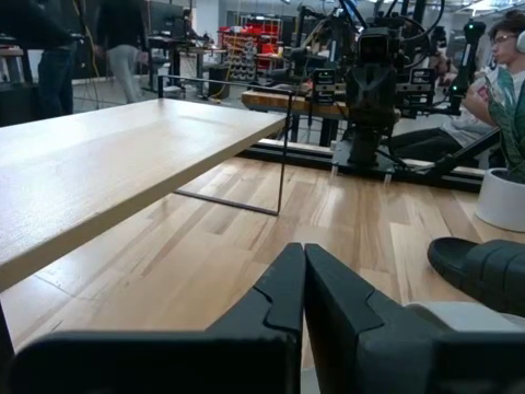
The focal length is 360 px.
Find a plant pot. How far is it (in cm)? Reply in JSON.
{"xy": [513, 203], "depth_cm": 53.8}
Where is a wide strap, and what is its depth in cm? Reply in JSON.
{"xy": [513, 266], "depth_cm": 36.0}
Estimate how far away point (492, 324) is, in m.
0.265
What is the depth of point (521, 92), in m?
0.527
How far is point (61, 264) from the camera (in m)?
0.382
